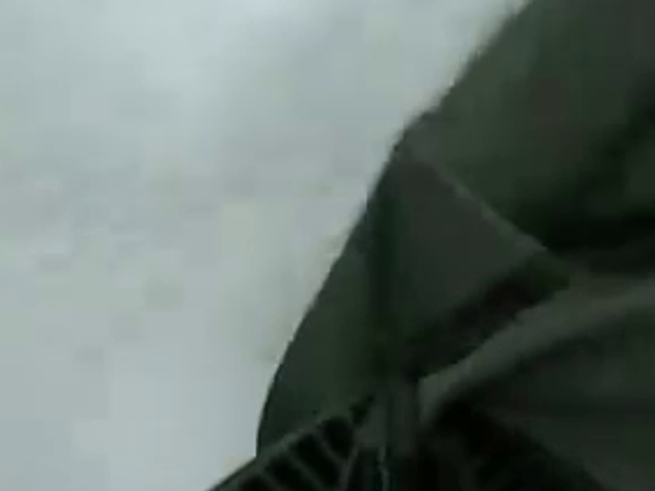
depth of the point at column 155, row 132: 18.5 cm
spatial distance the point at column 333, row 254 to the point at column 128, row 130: 4.1 cm
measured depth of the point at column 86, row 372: 19.7 cm
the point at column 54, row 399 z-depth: 20.0 cm
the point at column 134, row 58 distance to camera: 18.3 cm
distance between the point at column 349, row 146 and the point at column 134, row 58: 4.0 cm
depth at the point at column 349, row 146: 17.4 cm
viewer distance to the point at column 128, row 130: 18.6 cm
